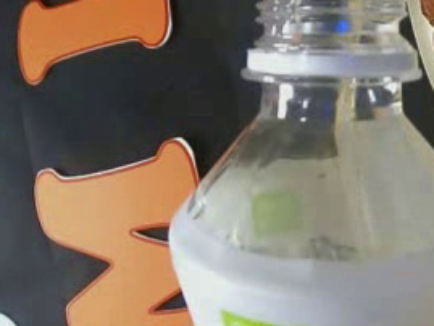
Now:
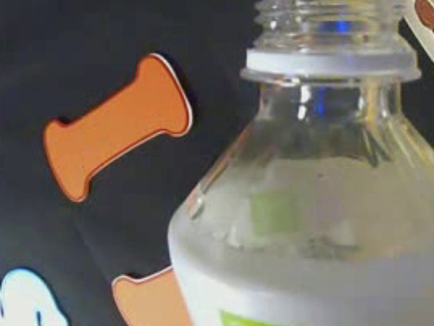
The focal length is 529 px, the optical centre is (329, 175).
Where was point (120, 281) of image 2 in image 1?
[45, 174]
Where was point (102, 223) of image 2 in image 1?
[47, 111]
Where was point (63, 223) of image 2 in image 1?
[10, 101]
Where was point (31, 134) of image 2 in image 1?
[10, 8]
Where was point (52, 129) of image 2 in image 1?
[31, 9]
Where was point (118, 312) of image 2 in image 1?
[34, 204]
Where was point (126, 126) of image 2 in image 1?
[103, 24]
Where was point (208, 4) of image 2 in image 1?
out of view
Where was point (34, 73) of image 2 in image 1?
out of view
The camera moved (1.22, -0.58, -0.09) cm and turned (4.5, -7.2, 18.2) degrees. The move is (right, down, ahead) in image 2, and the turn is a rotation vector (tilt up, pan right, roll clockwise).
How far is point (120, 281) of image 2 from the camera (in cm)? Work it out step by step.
In image 1: (45, 174)
Lens distortion: too large to triangulate
Estimated depth ≈ 74.1 cm
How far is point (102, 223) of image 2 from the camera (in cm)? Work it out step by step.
In image 1: (47, 111)
Lens distortion: too large to triangulate
Estimated depth ≈ 76.5 cm
